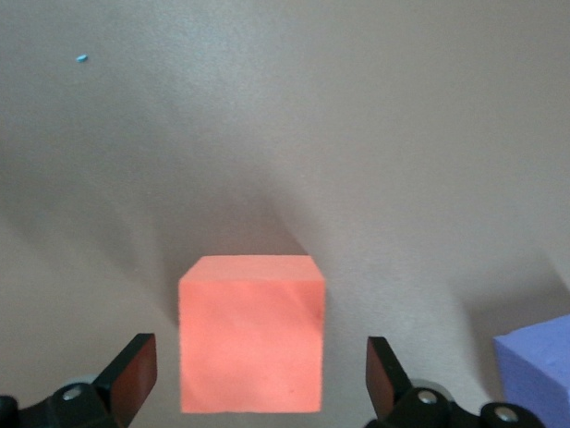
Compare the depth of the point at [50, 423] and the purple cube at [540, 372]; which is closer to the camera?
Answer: point at [50, 423]
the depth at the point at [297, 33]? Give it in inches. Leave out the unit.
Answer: 7.9
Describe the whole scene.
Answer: A salmon-orange block sits on a plain grey surface between two dark gripper fingers. Part of a blue-purple block shows at the right edge, and a tiny blue object lies near the upper left. Soft shadows spread across the surface behind the blocks.
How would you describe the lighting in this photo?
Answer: The lighting is soft and somewhat dim, with blurry shadows on the surface.
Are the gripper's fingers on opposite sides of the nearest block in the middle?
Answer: Yes, one on each side.
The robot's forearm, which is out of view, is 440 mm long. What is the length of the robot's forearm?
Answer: 440 mm
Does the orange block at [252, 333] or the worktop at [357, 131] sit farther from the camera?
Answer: worktop
